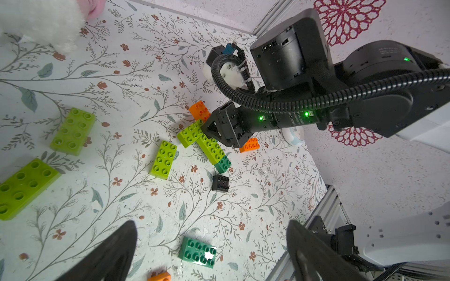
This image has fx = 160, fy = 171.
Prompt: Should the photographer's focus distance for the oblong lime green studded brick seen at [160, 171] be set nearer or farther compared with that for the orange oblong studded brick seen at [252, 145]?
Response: Nearer.

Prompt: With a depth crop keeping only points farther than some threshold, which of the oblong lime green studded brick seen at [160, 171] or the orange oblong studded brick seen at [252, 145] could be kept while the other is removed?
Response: The orange oblong studded brick.

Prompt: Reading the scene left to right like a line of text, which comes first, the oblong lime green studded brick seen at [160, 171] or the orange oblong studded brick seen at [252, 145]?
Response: The oblong lime green studded brick.

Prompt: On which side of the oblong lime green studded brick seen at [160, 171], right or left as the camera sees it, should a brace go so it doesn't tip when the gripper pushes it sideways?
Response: Left.

